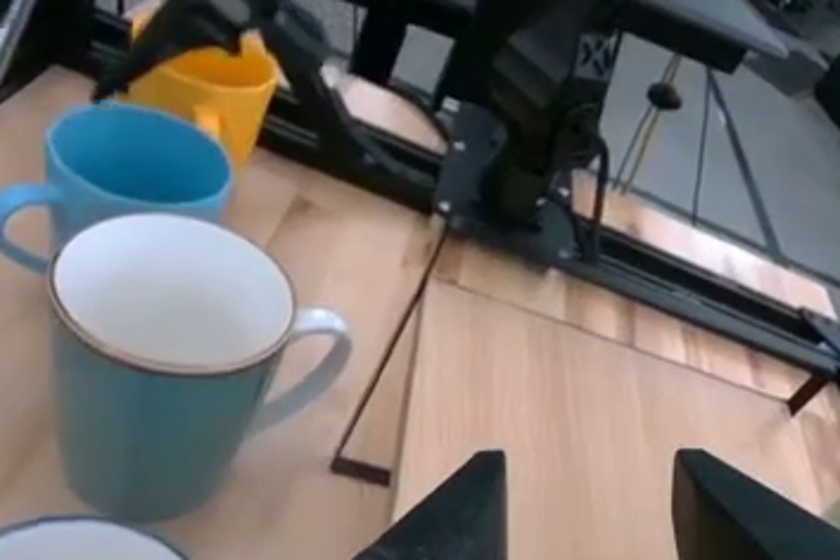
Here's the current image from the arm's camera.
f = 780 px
[request] which way does the teal mug at (x=181, y=321) move in the image to get to the blue mug at (x=134, y=162), up or down?
A) down
B) up
[reply] B) up
[request] camera fixed. does the blue mug at (x=134, y=162) move left or right to get centred horizontally?
A) left
B) right
[reply] B) right
[request] Quick check: is the teal mug at (x=181, y=321) more than 7.6 in wide?
A) No
B) Yes
[reply] A) No
[request] For horizontal centring in the photo, must the teal mug at (x=181, y=321) travel left or right?
A) right
B) left
[reply] A) right
